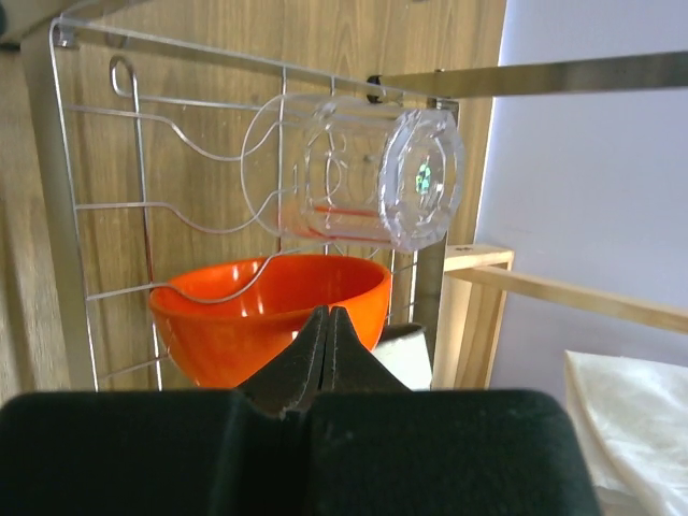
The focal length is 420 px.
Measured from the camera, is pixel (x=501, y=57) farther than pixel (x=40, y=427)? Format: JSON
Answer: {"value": true}
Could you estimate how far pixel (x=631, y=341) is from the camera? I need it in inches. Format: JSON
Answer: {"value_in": 20.1}
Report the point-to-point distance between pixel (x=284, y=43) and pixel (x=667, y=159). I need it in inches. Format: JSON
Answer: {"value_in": 17.6}
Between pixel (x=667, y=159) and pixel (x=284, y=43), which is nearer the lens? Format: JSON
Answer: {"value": "pixel (x=284, y=43)"}
